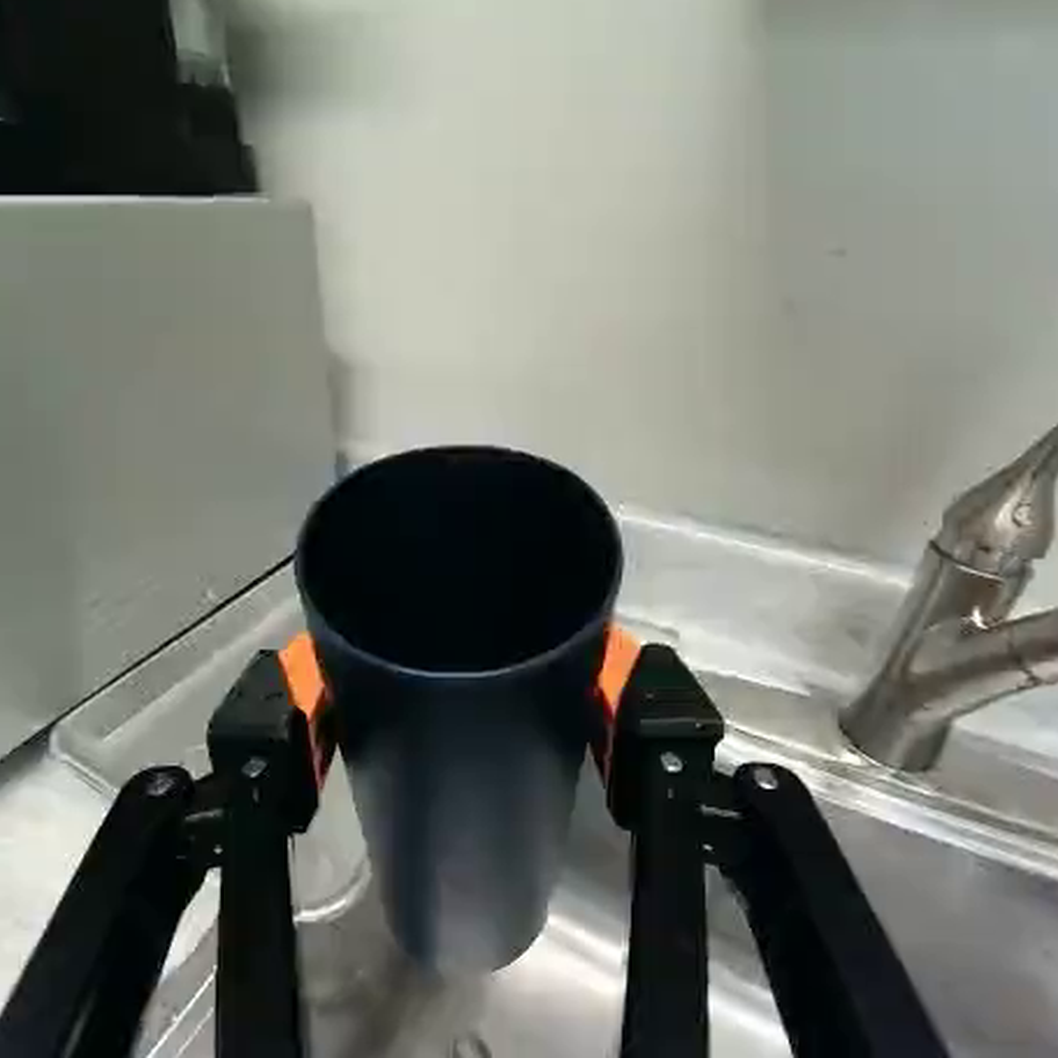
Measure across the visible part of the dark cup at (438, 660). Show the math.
Physical size ~ 14.7 cm
Endpoints: (387, 914), (482, 448)
Size in the image = sqrt((482 - 387)**2 + (914 - 448)**2) = 476 px
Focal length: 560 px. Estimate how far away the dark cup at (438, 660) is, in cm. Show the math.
Distance = focal length * physical size / size in the image = 560 * 14.7 / 476 = 17.3 cm
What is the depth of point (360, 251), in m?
0.513
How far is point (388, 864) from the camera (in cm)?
15.8
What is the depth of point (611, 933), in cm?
44.3
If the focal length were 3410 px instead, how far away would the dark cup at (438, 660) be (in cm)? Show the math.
Distance = focal length * physical size / size in the image = 3410 * 14.7 / 476 = 105.3 cm
